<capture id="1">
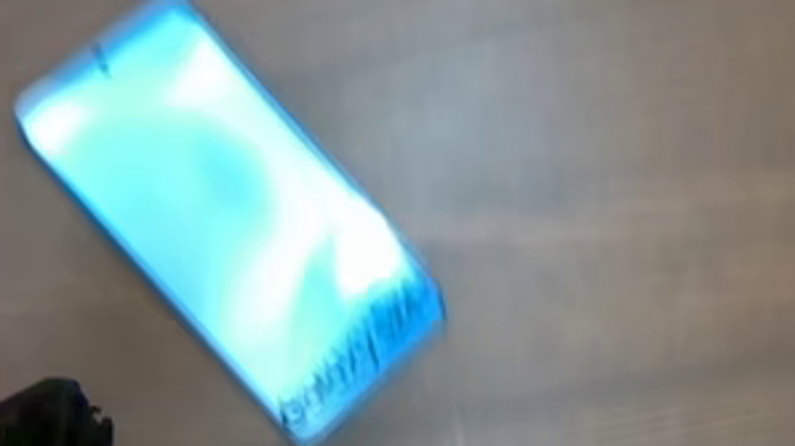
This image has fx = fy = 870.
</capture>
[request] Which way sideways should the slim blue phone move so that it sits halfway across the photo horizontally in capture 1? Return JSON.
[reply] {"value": "right"}
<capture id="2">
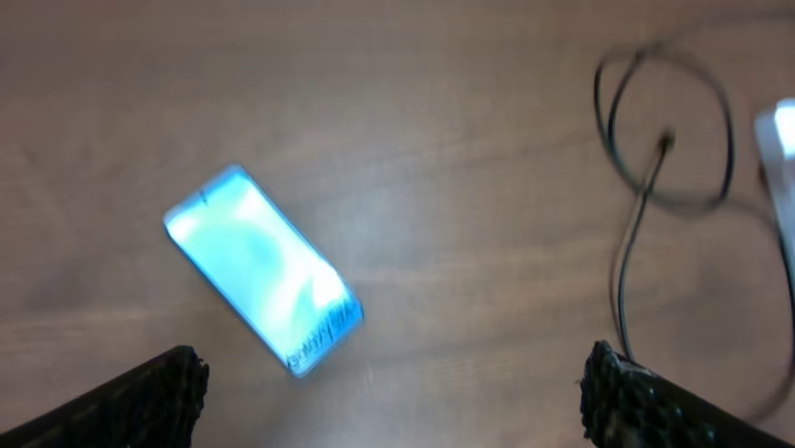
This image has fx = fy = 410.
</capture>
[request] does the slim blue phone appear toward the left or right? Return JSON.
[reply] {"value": "left"}
